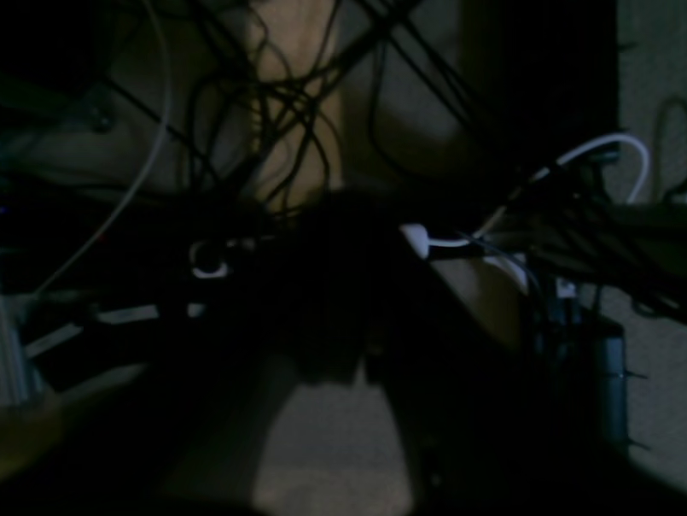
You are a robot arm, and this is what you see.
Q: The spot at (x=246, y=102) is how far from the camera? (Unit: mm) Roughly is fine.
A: 688 mm
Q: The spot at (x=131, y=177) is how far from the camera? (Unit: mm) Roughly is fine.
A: 719 mm
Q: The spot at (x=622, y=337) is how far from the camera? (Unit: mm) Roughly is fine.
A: 609 mm
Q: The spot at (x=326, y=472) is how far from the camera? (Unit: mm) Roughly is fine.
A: 750 mm
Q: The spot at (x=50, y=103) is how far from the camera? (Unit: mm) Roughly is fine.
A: 579 mm
